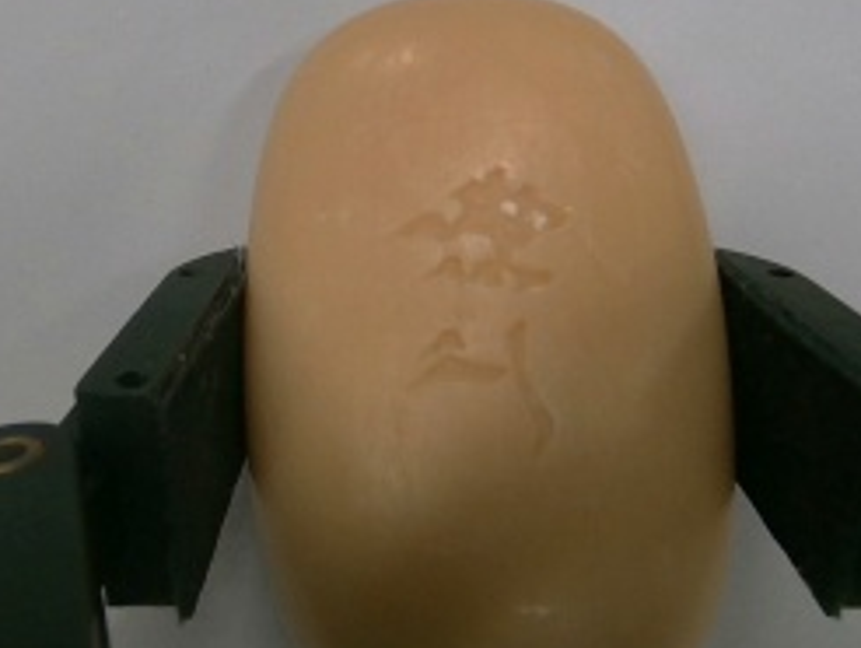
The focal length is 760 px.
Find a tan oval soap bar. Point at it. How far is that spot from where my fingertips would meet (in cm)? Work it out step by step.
Where the fingertips would meet: at (460, 310), depth ≈ 11.4 cm
Tan oval soap bar: at (491, 390), depth ≈ 7.3 cm
Forward = object depth - fingertip depth = 7.3 - 11.4 = -4.1 cm
Right of the fingertips ≈ 0.0 cm
Down from the fingertips ≈ 0.5 cm
Straight-line distance = √(forward² + right² + down²) = √((-4.1)² + 0.0² + 0.5²) = 4.1 cm
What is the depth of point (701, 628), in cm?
7.8
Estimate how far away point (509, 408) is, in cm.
7.3
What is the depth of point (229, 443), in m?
0.083
